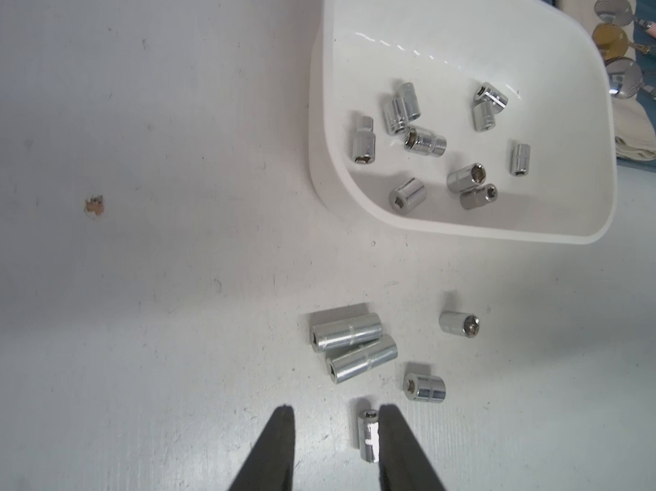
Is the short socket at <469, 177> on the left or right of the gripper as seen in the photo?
Right.
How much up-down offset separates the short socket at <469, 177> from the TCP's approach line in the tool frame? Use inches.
0.4 in up.
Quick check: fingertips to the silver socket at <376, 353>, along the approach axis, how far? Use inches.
3.6 in.
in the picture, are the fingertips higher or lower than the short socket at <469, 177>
Lower.
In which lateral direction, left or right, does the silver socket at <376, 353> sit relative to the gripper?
Right.
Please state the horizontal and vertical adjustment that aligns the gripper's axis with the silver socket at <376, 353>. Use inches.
1.6 in right and 3.0 in down.
